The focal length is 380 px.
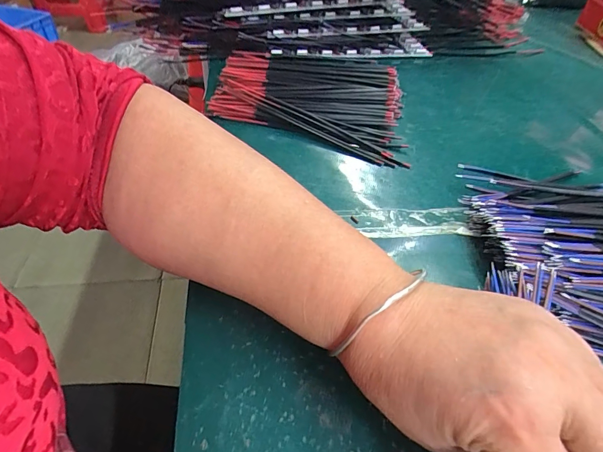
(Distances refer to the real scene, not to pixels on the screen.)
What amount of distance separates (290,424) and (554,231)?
8.75 inches

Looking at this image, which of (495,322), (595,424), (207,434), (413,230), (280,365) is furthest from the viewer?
(413,230)

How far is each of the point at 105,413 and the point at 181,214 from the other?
0.210 m

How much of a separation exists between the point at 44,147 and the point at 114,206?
4.7cm

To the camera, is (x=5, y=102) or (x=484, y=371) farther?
(x=5, y=102)

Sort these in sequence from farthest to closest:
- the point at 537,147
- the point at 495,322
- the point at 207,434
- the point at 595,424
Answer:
the point at 537,147, the point at 207,434, the point at 495,322, the point at 595,424

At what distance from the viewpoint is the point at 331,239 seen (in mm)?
202

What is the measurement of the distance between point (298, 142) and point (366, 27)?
0.253m

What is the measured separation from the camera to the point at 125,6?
1.527 feet

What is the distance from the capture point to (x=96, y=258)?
3.472 ft

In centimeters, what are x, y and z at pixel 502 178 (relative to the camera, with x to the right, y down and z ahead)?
(18.9, -4.5, 35.2)

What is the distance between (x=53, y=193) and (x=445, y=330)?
0.221 meters

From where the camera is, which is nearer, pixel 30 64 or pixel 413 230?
pixel 30 64

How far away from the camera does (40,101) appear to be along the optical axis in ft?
0.639

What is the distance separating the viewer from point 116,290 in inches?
41.46

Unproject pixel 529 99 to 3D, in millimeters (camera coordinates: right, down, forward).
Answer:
(285, -158, 471)

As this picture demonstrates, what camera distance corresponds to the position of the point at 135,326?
1038 millimetres

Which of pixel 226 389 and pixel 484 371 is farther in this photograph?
pixel 226 389

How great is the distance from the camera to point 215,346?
224 mm

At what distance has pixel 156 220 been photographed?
21.5 centimetres

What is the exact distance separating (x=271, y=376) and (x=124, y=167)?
148mm

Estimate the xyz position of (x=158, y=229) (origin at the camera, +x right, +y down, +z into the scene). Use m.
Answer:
(-0.082, 0.002, 0.215)

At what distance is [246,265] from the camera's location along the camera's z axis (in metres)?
0.205
